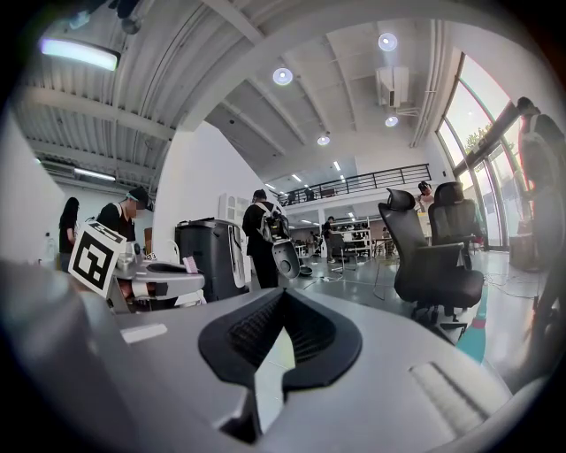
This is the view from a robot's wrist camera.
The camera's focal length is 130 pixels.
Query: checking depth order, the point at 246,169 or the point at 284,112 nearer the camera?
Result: the point at 246,169
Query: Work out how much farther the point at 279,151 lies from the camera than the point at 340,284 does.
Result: 4.43 metres
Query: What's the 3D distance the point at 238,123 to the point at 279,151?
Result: 2.54 metres
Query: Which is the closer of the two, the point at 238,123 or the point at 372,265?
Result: the point at 372,265
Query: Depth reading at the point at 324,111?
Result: 4.45 metres
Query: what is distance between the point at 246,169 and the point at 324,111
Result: 4.23 metres
